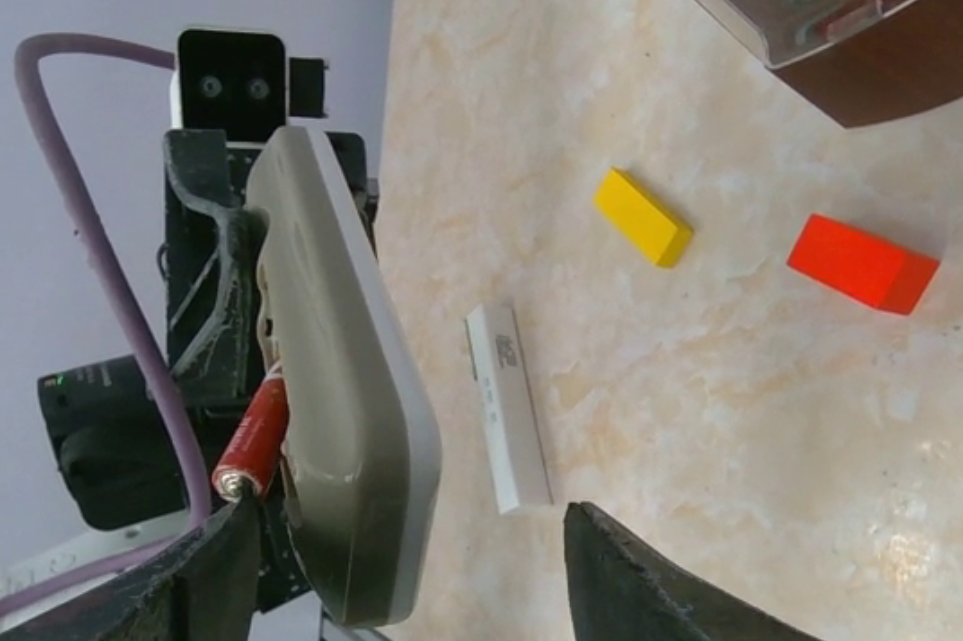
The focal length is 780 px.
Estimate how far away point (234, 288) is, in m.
0.192
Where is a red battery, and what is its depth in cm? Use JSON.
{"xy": [252, 437], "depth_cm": 14.8}
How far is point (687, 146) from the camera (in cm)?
44.0
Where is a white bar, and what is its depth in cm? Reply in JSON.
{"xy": [509, 406], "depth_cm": 54.2}
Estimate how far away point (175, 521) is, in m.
0.355
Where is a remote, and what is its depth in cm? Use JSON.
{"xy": [342, 386], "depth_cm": 12.5}
